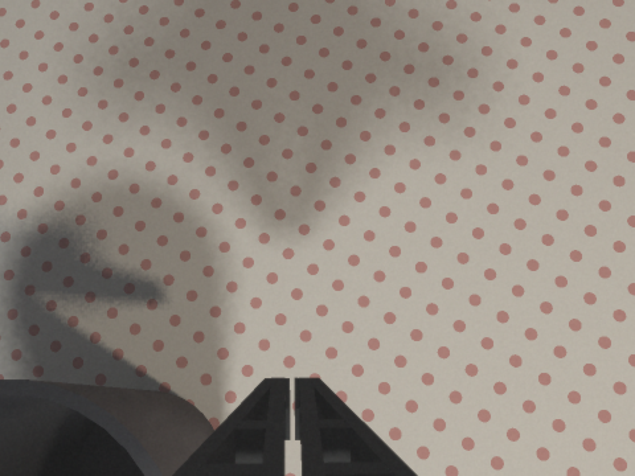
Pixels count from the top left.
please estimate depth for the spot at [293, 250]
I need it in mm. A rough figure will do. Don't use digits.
One hundred ninety millimetres

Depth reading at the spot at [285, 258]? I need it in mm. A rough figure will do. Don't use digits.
One hundred ninety millimetres

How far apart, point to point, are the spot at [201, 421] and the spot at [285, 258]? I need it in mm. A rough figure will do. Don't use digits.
Sixty-five millimetres

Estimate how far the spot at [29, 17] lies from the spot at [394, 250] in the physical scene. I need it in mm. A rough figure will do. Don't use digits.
One hundred eighty-eight millimetres

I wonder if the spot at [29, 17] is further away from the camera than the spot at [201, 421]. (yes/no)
Yes

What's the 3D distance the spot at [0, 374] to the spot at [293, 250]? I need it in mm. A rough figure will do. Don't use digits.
One hundred twenty-two millimetres

